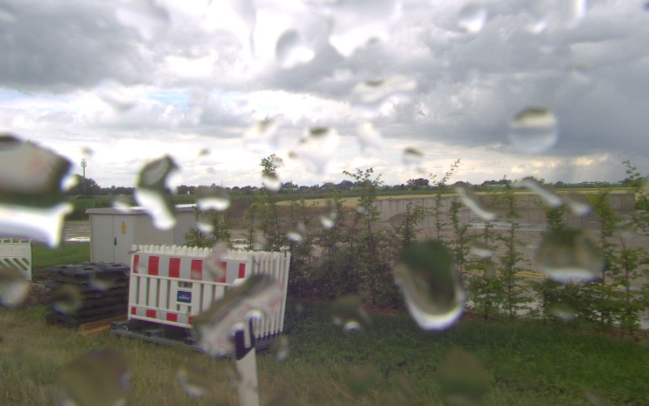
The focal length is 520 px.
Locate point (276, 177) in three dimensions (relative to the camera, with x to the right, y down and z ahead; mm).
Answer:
(-792, -401, 8566)

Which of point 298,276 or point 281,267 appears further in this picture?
point 298,276

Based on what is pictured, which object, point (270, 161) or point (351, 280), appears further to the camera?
point (270, 161)

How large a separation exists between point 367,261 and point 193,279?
2.51m

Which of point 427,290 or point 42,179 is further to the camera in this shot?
point 42,179

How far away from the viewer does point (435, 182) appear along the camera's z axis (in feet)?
23.6

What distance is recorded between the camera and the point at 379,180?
7.57 meters

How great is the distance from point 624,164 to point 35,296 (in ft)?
32.7

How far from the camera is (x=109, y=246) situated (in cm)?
1360

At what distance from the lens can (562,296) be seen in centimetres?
632

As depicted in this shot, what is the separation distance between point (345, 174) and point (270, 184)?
1.30 metres

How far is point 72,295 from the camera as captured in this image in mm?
7400

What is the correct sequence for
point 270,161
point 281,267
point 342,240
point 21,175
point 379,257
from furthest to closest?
point 21,175, point 270,161, point 342,240, point 379,257, point 281,267

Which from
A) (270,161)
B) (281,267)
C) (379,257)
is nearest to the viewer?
(281,267)

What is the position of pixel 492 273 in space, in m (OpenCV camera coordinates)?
(2.19, 0.88, 6.74)

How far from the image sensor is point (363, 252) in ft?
25.4

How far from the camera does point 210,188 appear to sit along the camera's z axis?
30.4 ft

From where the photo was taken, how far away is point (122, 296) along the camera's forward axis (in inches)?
313

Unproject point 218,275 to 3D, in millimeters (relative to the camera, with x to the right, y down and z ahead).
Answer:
(-1315, 872, 6439)

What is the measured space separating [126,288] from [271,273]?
2794 mm

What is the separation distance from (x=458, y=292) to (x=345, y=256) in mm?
1695

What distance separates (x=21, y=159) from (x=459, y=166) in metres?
15.9

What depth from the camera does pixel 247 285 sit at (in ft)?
20.3
